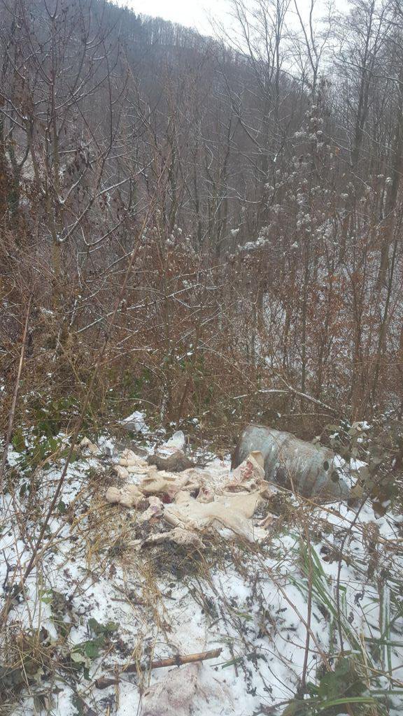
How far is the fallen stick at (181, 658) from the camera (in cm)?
192.4
